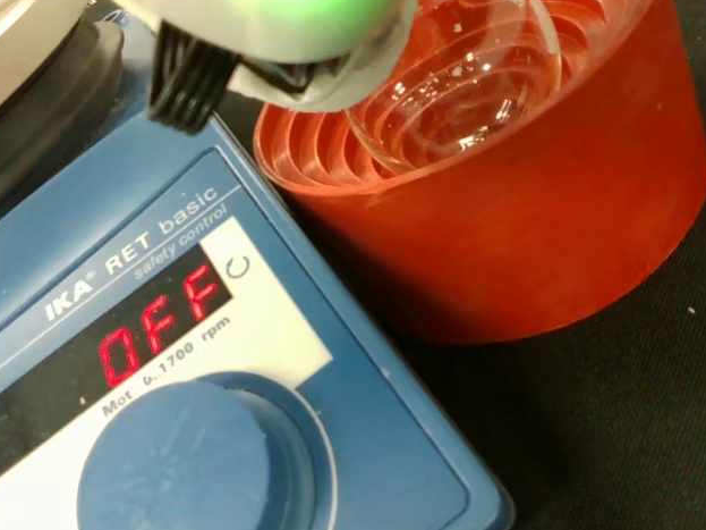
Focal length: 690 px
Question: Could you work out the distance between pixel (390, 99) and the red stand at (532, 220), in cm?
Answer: About 5.4 centimeters

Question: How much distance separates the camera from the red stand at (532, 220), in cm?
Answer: About 12.7 centimeters

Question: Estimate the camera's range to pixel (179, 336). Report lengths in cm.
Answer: About 12.7 centimeters

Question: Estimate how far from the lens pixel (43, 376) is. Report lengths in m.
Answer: About 0.133 meters

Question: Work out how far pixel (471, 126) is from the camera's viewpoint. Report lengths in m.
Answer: About 0.165 meters

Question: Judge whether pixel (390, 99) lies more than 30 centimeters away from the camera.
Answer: No

